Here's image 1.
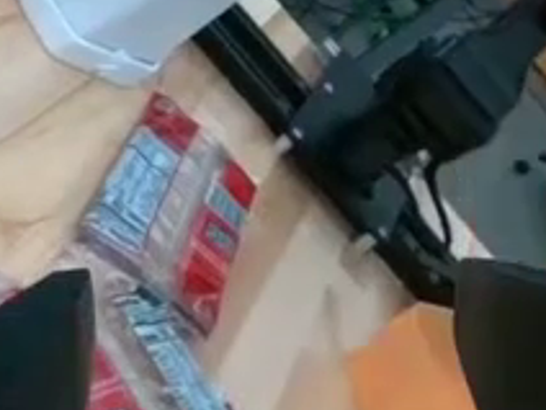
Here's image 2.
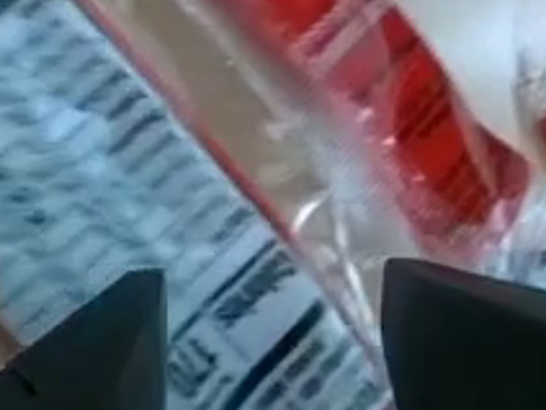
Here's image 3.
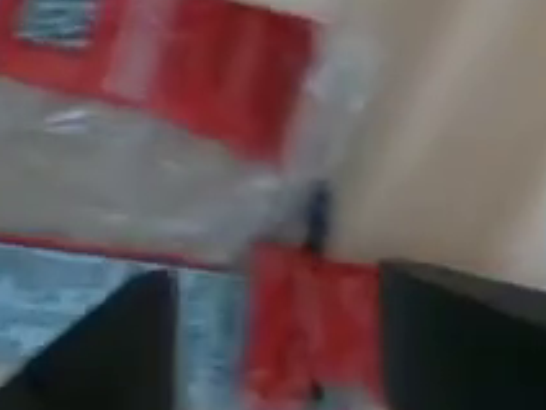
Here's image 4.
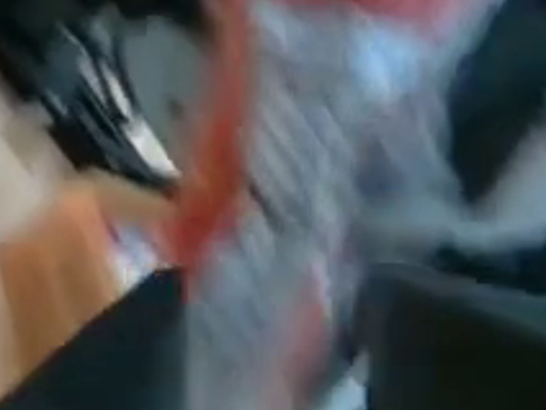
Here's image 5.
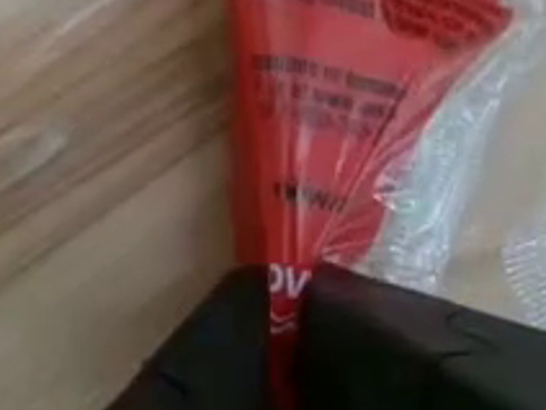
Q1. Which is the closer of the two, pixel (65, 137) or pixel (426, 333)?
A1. pixel (426, 333)

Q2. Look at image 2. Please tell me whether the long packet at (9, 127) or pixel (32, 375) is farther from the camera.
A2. long packet at (9, 127)

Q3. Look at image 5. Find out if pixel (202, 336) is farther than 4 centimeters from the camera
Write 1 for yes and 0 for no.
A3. 1

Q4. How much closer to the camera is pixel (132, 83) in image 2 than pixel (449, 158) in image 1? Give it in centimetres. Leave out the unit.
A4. 55.4

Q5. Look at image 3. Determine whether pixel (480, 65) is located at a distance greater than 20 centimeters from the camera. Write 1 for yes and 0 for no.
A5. 1

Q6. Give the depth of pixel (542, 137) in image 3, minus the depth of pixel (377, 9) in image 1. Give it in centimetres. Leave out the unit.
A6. -295.4

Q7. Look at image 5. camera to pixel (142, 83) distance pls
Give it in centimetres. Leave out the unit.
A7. 10.1

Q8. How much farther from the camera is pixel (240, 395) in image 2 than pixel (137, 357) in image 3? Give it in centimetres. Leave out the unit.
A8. 4.5

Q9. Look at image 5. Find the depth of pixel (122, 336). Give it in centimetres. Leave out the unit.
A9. 10.7

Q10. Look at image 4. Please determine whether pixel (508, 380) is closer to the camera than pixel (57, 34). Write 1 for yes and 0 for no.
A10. 1

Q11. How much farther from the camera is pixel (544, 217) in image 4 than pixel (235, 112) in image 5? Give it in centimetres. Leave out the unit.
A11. 14.3

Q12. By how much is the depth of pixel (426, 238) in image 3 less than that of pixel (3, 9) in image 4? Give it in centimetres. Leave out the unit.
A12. 28.3

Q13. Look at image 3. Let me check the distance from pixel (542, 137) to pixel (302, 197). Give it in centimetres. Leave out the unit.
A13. 7.5

